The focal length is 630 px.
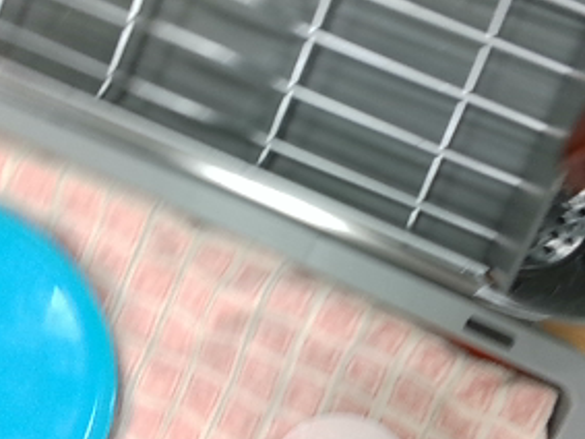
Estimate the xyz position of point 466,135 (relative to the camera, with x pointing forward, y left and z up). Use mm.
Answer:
(331, -92, 44)

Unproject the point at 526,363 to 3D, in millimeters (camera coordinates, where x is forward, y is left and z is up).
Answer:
(255, -94, -58)

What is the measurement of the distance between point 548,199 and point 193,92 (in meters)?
0.210

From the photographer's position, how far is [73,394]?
0.303 meters

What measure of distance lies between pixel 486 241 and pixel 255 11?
6.92 inches

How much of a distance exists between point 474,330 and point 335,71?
0.524 ft

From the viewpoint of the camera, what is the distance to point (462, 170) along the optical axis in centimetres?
33.1

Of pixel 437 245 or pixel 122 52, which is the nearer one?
pixel 437 245

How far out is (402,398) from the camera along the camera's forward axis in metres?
0.284

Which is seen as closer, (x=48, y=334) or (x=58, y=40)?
(x=48, y=334)

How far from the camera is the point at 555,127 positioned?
279 mm

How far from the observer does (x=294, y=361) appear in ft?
0.947

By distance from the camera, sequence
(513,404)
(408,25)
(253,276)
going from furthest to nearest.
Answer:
(408,25)
(253,276)
(513,404)

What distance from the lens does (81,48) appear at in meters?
0.361

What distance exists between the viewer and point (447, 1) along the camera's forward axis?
330mm

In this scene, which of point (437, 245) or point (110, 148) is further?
point (437, 245)

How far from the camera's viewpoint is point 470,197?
1.088 feet

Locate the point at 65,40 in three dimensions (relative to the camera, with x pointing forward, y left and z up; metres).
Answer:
(0.363, 0.128, 0.101)

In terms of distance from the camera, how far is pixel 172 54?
355 millimetres

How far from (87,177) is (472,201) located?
0.630ft

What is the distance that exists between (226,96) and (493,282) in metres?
0.179

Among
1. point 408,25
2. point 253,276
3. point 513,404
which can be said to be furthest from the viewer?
point 408,25

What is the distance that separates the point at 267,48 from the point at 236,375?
175 mm
